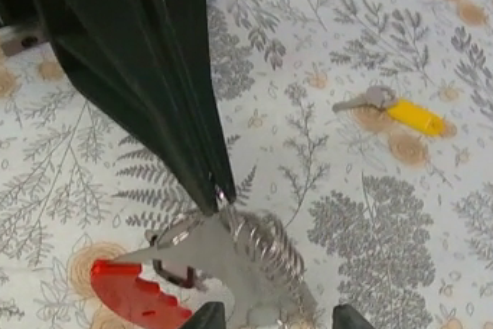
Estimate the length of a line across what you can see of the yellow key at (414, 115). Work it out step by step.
Physical size ~ 4.6 cm
Endpoints: (391, 105), (445, 130)
Apparent size = sqrt((445 - 391)**2 + (130 - 105)**2) = 60 px
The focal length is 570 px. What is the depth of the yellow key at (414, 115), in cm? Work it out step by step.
Depth = focal length * physical size / apparent size = 570 * 4.6 / 60 = 43.7 cm
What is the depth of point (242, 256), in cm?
21.7
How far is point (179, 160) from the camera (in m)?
0.188
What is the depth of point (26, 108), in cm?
40.4
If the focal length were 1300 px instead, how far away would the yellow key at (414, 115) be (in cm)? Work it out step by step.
Depth = focal length * physical size / apparent size = 1300 * 4.6 / 60 = 99.7 cm
